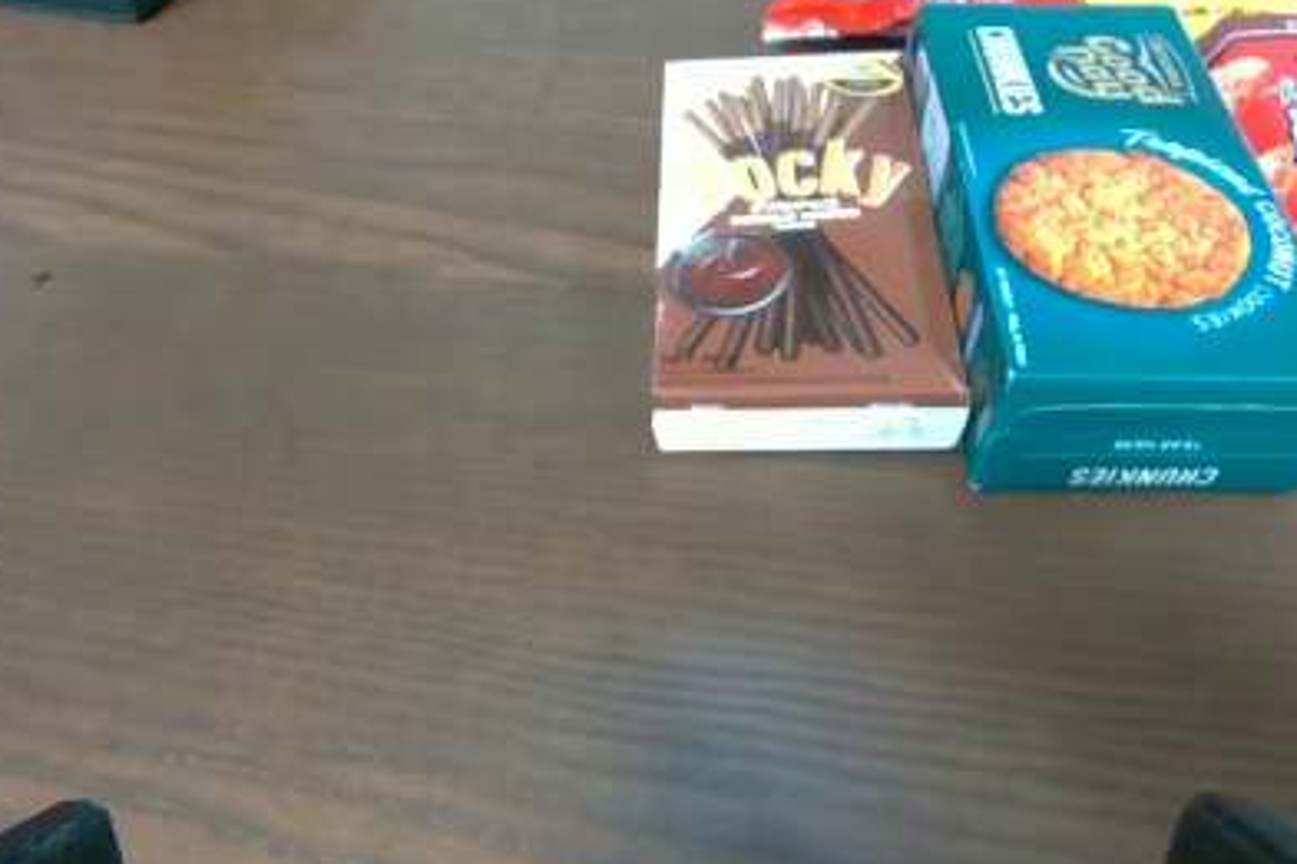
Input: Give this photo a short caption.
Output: Packaged snacks on a wooden table
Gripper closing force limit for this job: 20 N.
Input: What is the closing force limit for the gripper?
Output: The gripper's closing force limit is 20 N.
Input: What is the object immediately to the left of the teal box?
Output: A box of Pocky
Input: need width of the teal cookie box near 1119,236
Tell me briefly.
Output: 7.8 cm
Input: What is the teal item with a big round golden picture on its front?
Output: It is a box of Good Day Chunkies coconut cookies.
